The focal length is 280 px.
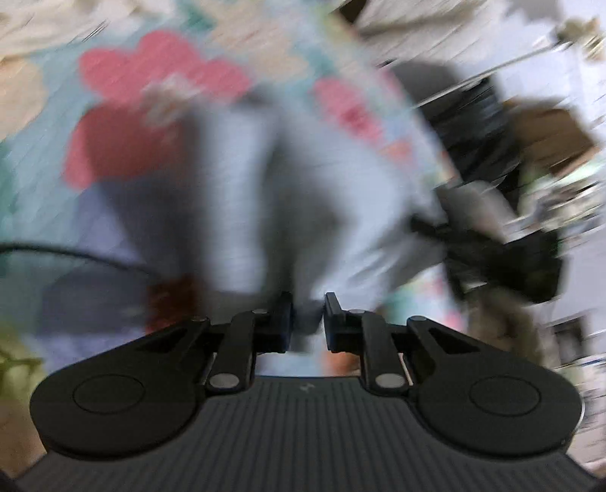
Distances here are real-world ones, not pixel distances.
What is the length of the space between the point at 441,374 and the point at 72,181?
16.1 cm

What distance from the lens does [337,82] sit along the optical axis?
373 mm

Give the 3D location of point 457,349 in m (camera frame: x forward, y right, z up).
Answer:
(0.074, 0.048, -0.036)

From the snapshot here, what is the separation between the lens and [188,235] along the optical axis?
13.7cm

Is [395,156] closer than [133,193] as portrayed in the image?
No

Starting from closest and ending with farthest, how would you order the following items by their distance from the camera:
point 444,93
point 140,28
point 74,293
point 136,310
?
point 74,293 < point 136,310 < point 140,28 < point 444,93

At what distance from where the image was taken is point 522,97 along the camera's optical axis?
1.123m

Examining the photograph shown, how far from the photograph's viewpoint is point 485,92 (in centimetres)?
94.7

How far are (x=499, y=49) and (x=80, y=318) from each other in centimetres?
170.0

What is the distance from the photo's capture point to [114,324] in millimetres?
99

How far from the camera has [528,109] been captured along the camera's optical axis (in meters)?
1.159

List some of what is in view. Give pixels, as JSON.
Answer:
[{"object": "grey garment", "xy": [242, 182]}]

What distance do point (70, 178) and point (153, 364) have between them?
10.0 cm

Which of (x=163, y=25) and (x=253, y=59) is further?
(x=253, y=59)

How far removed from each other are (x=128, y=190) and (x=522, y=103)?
187.6 cm

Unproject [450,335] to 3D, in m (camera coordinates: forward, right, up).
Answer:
(0.079, 0.047, -0.033)

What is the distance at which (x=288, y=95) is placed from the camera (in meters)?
0.261

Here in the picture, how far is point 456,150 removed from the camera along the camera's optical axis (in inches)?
47.53
